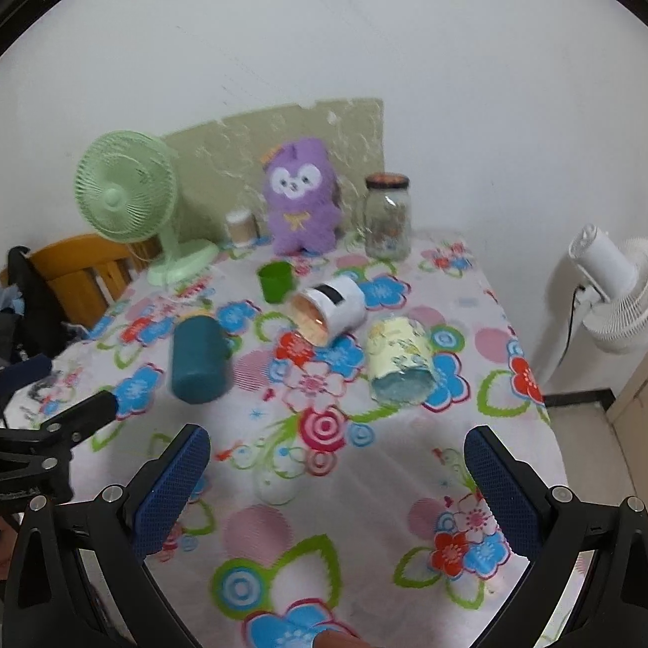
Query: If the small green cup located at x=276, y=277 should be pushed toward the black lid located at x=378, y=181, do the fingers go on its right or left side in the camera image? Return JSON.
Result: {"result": "left"}
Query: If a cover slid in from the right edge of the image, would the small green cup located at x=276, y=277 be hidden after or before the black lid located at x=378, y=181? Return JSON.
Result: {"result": "after"}
